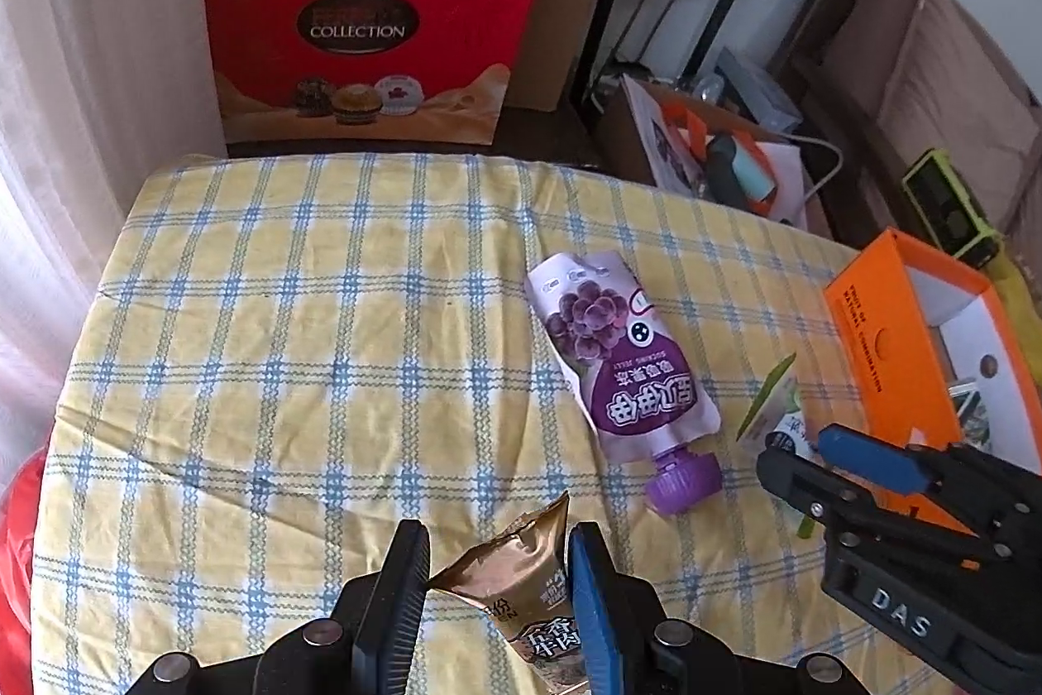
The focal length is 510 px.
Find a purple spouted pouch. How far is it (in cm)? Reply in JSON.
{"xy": [645, 405], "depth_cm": 20.0}
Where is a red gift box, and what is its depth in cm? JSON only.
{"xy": [351, 35], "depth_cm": 37.9}
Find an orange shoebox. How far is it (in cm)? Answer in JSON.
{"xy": [920, 323], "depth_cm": 20.5}
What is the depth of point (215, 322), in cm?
20.4
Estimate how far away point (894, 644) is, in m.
0.199
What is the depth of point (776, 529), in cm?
21.4
